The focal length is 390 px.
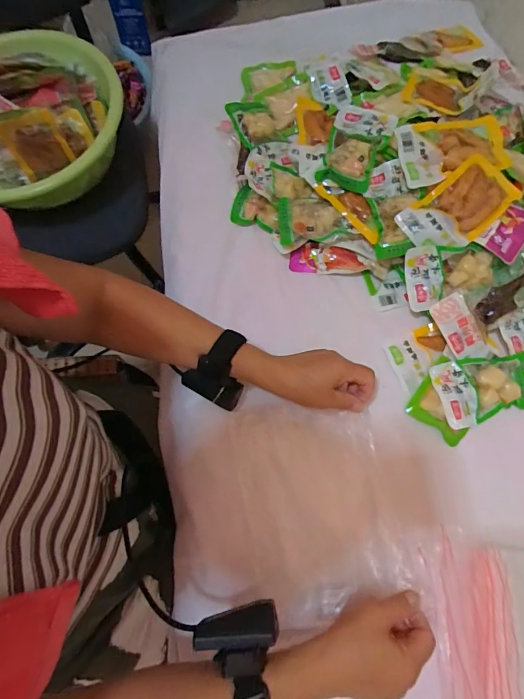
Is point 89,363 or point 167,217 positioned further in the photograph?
point 89,363

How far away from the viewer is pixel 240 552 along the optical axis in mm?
432

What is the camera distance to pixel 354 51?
65.4 centimetres

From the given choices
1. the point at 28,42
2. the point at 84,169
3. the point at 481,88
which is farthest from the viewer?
the point at 28,42

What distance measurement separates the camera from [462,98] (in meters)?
0.567

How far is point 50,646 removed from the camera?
27.5 cm

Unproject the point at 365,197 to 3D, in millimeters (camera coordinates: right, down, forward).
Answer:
(136, -200, 510)

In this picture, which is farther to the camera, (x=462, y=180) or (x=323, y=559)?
(x=462, y=180)

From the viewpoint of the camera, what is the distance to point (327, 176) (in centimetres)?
52.6

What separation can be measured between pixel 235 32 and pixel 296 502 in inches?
30.21

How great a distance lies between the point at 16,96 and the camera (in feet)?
2.026

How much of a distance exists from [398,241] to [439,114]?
22.2 cm

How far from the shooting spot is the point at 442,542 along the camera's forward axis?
16.92 inches

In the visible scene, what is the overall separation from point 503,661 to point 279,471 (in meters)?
0.277

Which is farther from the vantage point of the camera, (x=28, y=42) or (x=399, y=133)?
(x=28, y=42)

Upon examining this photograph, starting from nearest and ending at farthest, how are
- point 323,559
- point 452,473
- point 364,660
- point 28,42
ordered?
point 364,660 → point 323,559 → point 452,473 → point 28,42

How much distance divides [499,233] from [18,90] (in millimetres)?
743

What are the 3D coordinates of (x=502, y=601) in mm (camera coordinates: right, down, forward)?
(241, 252, 389)

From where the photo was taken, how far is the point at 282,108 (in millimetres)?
606

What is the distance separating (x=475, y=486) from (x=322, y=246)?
356 mm

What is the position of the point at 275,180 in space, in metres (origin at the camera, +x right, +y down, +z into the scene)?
(0.020, -0.240, 0.550)

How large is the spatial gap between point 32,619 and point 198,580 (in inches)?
7.89

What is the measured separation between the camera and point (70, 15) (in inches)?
27.34
